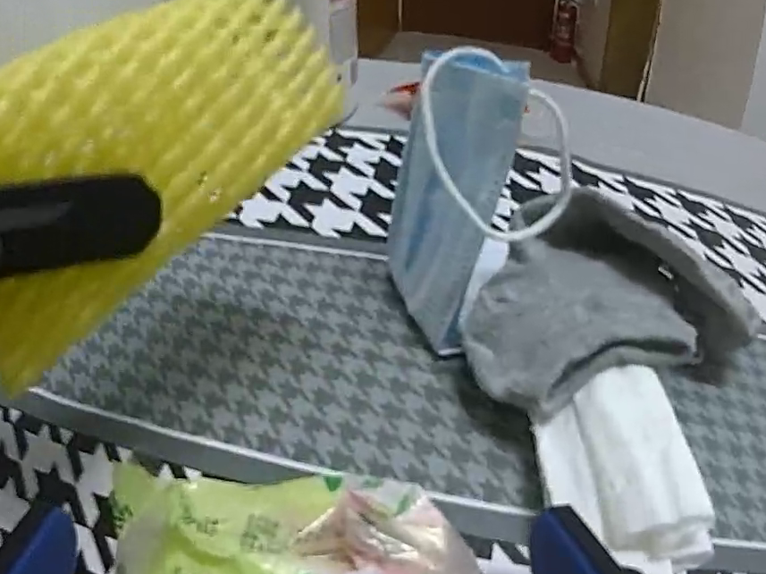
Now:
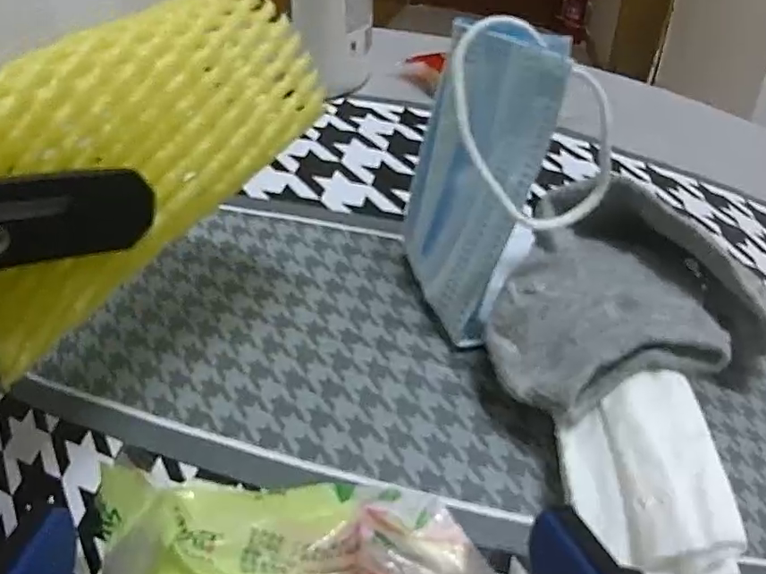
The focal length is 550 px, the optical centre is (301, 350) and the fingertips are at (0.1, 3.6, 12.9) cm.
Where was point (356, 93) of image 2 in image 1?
[344, 124]
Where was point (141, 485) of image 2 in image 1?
[149, 479]
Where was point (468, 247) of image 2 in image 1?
[446, 261]
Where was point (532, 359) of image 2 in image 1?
[507, 362]
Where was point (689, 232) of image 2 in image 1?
[655, 237]
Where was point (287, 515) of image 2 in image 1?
[281, 503]
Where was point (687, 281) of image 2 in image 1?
[658, 283]
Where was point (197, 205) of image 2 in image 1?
[206, 211]
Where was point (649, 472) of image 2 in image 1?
[618, 456]
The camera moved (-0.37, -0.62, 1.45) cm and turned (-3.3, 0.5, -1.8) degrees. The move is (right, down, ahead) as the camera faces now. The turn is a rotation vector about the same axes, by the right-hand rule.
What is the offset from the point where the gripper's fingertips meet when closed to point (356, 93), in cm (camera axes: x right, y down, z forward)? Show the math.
In image 1: (344, 124)
Lens distortion: too large to triangulate
Estimated depth ≈ 30.6 cm
Right of the camera ≈ 3.3 cm
Down from the camera ≈ -15.6 cm
From the fingertips = (right, down, depth) − fingertips = (3.3, -15.6, 30.6) − (0.1, 3.6, 12.9) = (3.2, -19.2, 17.7) cm
Would closing now pinch that exact spot? no
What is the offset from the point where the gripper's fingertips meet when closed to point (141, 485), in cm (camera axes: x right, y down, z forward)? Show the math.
In image 1: (149, 479)
Lens distortion: small
Corrected for the turn = (149, 479) rotated by (3.3, -0.5, 1.8) degrees = (142, 441)
Parallax in y = 441 − 485 = -44 px
Pixels from centre = 441 − 350 = 91 px
Depth = (focal length × move down − pixels from centre × move ahead) ÷ parallax = (550 × (-0.62) − 91 × 1.45) ÷ (-44) = (-341 − 131.95) ÷ (-44) = -472.95 ÷ (-44) = 10.7 cm
Right of the camera ≈ -3.3 cm
Down from the camera ≈ 2.8 cm
From the fingertips = (right, down, depth) − fingertips = (-3.3, 2.8, 10.7) − (0.1, 3.6, 12.9) = (-3.4, -0.8, -2.2) cm
Would closing now pinch that exact spot? maybe
